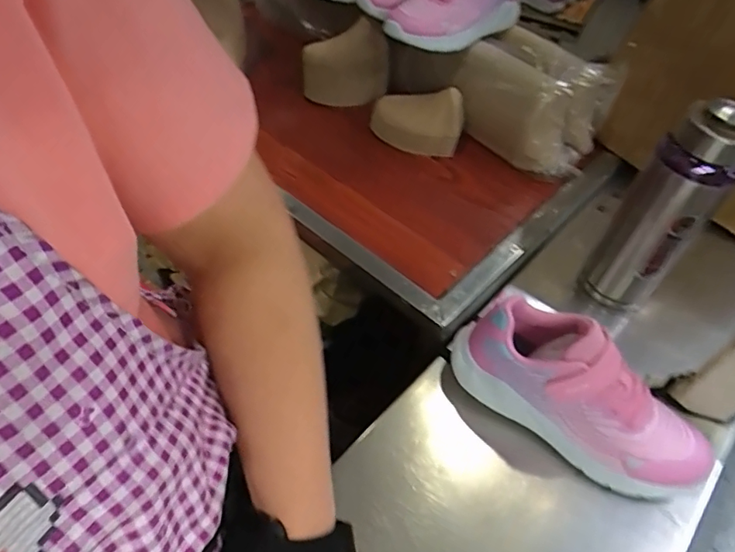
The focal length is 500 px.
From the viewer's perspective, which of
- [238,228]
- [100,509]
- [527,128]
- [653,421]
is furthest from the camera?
[527,128]

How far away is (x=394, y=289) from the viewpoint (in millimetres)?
560

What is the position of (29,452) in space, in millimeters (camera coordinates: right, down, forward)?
(-112, 58, 166)

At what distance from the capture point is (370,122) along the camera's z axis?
2.505 feet

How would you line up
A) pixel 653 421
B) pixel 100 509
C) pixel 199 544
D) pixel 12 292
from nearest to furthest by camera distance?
1. pixel 12 292
2. pixel 100 509
3. pixel 199 544
4. pixel 653 421

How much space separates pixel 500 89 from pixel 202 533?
1.957 ft

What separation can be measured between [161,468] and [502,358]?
31.6 centimetres

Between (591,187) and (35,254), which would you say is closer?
(35,254)

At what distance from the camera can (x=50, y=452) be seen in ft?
0.56

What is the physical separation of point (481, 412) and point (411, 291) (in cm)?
14.5

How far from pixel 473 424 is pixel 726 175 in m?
0.33

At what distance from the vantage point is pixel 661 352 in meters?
0.67

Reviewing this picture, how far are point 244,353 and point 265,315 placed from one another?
0.03m

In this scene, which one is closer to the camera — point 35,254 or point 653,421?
point 35,254

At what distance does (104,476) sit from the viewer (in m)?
0.19

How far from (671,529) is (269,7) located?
100.9cm

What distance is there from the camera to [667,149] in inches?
18.91

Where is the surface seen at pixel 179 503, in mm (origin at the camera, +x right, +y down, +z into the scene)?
(-84, 102, 225)

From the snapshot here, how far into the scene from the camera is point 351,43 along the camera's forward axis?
0.73 metres

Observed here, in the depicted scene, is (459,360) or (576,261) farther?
(576,261)

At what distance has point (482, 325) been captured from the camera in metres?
0.47

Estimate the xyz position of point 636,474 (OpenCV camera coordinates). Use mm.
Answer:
(233, 173, 437)

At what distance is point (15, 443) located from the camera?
6.39 inches
